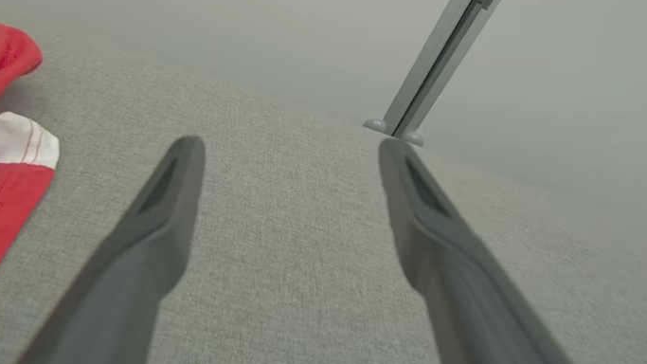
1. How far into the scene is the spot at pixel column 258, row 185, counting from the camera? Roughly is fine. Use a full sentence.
The spot at pixel column 258, row 185 has a depth from the camera of 0.32 metres.
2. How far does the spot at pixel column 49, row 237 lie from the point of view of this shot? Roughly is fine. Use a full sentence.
From where the picture was taken, the spot at pixel column 49, row 237 is about 0.23 metres away.
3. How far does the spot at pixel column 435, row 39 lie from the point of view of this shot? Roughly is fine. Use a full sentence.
The distance between the lens and the spot at pixel column 435, row 39 is 0.70 metres.
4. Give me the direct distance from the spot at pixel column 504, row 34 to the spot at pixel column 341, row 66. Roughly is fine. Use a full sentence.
The real-world distance between the spot at pixel column 504, row 34 and the spot at pixel column 341, row 66 is approximately 0.25 metres.
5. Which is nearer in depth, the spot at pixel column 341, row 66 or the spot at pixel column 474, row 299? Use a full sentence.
In the comparison between the spot at pixel column 341, row 66 and the spot at pixel column 474, row 299, the closer to the camera is the spot at pixel column 474, row 299.
